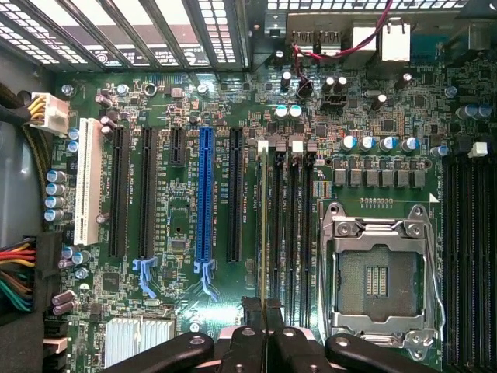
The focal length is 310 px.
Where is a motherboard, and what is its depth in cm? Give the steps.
Location: (207, 194)
Opposite edges: (46, 219), (443, 215)
Size in pixels = sqrt((443 - 46)^2 + (219 - 215)^2) = 397 px
Real size: about 27.3 cm
Distance from the camera = focal length * real size / size in pixels = 310 * 27.3 / 397 = 21.3 cm
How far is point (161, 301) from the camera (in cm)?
21.4
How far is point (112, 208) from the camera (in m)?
0.210
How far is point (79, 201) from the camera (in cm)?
20.6
